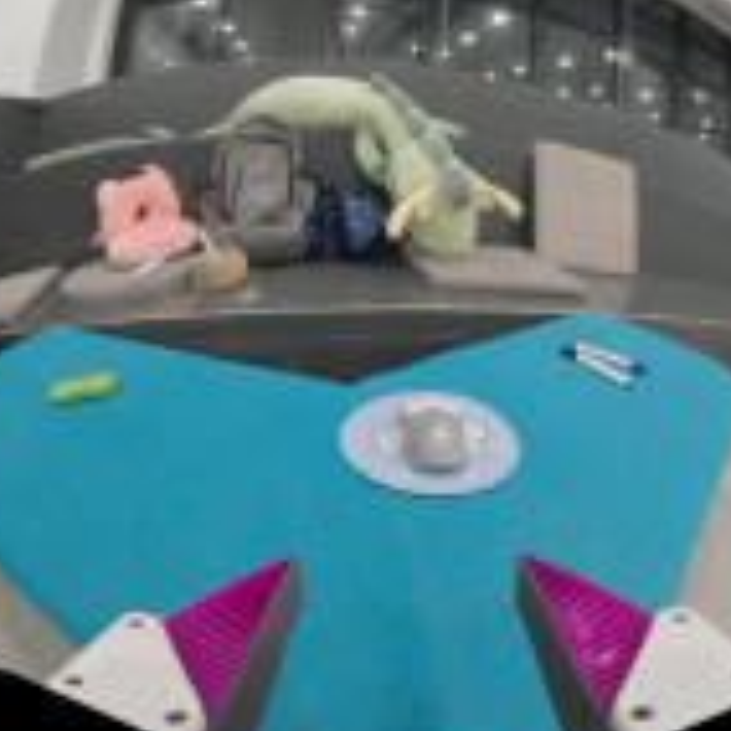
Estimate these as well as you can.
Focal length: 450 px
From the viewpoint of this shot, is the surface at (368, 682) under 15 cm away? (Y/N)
N
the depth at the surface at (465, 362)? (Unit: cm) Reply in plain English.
The surface at (465, 362) lies at roughly 70.5 cm from the camera.
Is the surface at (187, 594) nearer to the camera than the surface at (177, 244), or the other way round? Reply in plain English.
Between the surface at (177, 244) and the surface at (187, 594), the one more in the foreground is the surface at (187, 594).
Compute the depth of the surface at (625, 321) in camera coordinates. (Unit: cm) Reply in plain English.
The distance from the camera to the surface at (625, 321) is 101.4 cm.
